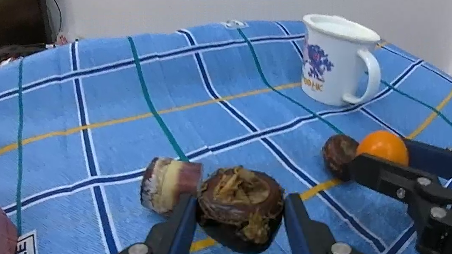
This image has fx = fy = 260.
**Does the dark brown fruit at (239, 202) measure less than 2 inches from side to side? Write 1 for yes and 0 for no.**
1

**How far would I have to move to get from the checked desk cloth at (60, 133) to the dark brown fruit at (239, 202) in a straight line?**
8.4 inches.

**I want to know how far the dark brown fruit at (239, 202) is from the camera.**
4.3 inches.

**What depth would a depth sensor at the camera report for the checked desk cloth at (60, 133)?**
8.6 inches.

